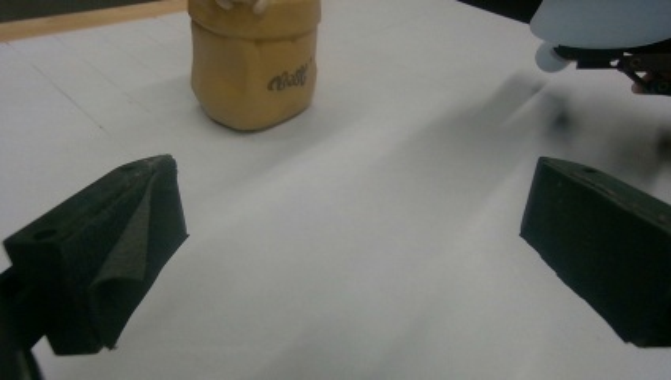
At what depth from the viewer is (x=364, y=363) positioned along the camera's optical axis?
12.8cm

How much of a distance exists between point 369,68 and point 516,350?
25.5 cm

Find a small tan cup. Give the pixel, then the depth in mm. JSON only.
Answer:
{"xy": [255, 65], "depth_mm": 192}

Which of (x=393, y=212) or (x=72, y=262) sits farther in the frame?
(x=393, y=212)

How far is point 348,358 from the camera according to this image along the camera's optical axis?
129 millimetres

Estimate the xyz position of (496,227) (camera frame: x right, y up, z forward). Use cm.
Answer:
(8.8, -1.9, 18.8)

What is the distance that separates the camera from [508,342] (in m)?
0.141

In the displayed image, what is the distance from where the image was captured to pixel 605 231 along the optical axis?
6.8 cm

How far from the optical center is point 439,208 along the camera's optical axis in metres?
0.193

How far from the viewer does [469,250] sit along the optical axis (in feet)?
0.570

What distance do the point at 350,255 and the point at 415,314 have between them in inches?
1.53

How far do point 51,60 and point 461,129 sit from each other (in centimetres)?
31.7

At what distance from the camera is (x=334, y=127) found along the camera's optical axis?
0.239 metres

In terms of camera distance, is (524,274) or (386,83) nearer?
(524,274)

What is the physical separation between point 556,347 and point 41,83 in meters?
0.342

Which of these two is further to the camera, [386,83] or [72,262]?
[386,83]

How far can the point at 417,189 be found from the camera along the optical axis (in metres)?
0.203

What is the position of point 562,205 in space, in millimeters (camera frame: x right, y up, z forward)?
(52, -3, 77)
